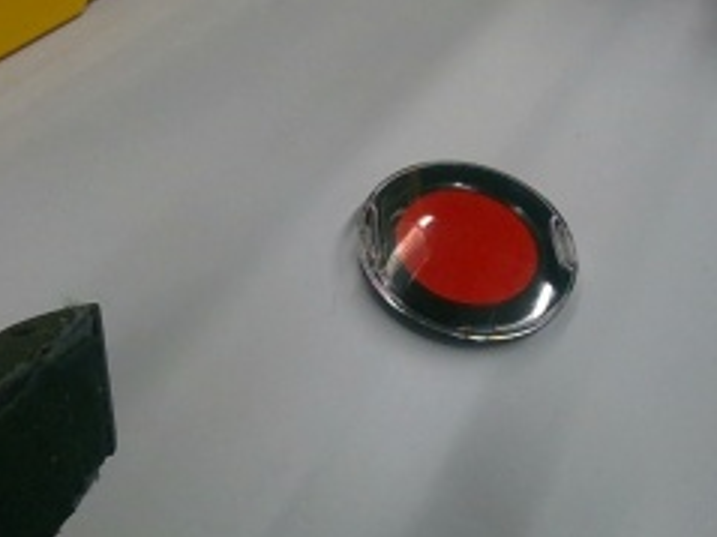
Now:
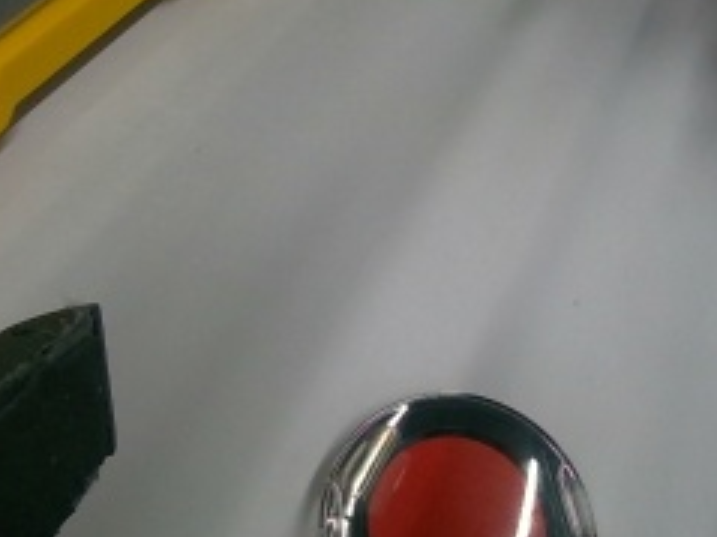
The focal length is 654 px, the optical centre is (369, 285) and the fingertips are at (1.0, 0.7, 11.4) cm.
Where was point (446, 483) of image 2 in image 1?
[461, 218]
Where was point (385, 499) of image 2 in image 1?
[412, 224]
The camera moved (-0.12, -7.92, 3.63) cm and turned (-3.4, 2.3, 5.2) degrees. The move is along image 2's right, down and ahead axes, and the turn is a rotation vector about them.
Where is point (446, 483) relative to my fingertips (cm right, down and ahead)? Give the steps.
Match in image 1: (461, 218)
Lens distortion: small
Corrected for the turn = (461, 218) rotated by (3.4, -2.3, -5.2) degrees = (427, 172)
Disparity in y = 172 - 483 = -311 px
Pixels from centre = 172 - 285 = -113 px
Depth = (focal length * move down - pixels from centre * move ahead) / disparity = (654 * (-7.92) - (-113) * 3.63) / (-311) = (-5179.68 - (-410.19)) / (-311) = -4769.49 / (-311) = 15.3 cm
Right of the camera = (x - centre x) * depth / focal length = (446 - 369) * 15.3 / 654 = 1.8 cm
Down from the camera = (y - centre y) * depth / focal length = (483 - 285) * 15.3 / 654 = 4.6 cm
From the fingertips = (right, down, depth) - fingertips = (1.8, 4.6, 15.3) - (1.0, 0.7, 11.4) = (0.8, 3.9, 3.9) cm
Would closing now pinch that exact spot? no
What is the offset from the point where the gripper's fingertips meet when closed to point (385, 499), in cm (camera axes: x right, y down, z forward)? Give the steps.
Match in image 1: (412, 224)
Lens distortion: small
Corrected for the turn = (412, 224) rotated by (3.4, -2.3, -5.2) degrees = (378, 182)
Disparity in y = 182 - 499 = -317 px
Pixels from centre = 182 - 285 = -103 px
Depth = (focal length * move down - pixels from centre * move ahead) / disparity = (654 * (-7.92) - (-103) * 3.63) / (-317) = (-5179.68 - (-373.89)) / (-317) = -4805.79 / (-317) = 15.2 cm
Right of the camera = (x - centre x) * depth / focal length = (385 - 369) * 15.2 / 654 = 0.4 cm
Down from the camera = (y - centre y) * depth / focal length = (499 - 285) * 15.2 / 654 = 5.0 cm
From the fingertips = (right, down, depth) - fingertips = (0.4, 5.0, 15.2) - (1.0, 0.7, 11.4) = (-0.6, 4.3, 3.8) cm
Would closing now pinch that exact spot? no
